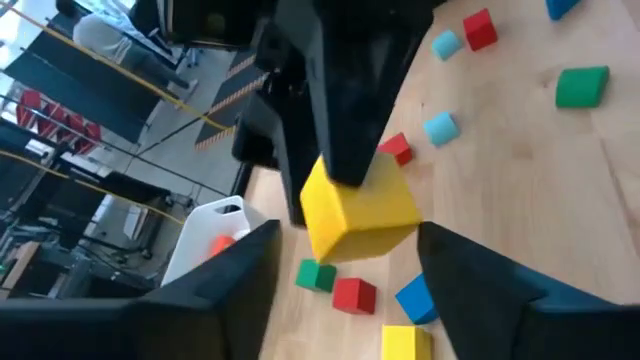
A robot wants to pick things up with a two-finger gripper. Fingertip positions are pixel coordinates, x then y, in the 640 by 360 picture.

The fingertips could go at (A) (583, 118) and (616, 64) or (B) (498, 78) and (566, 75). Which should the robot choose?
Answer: A

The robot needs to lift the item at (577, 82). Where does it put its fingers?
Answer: [[548, 91], [620, 90]]

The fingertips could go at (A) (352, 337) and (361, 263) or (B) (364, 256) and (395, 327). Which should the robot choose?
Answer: A

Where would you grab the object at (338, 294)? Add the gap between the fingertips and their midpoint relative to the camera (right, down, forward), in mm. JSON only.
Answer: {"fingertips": [[349, 265], [370, 340]], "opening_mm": 80, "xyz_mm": [37, 117, 325]}

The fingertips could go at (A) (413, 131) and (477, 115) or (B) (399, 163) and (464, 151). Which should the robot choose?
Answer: A

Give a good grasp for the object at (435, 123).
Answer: [[422, 142], [465, 120]]

